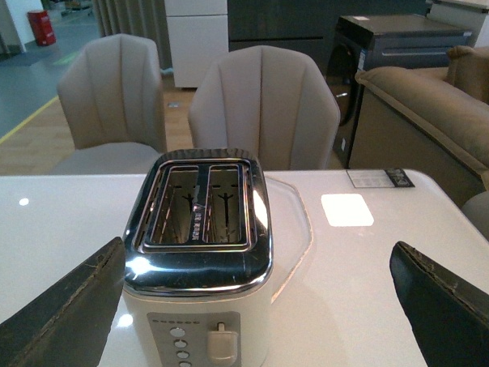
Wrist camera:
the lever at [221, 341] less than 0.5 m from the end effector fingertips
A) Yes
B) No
A
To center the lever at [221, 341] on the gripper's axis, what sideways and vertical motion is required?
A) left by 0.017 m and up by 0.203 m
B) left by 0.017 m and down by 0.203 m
B
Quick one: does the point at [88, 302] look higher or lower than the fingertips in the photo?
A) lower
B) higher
A
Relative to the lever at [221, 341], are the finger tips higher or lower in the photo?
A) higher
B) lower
A
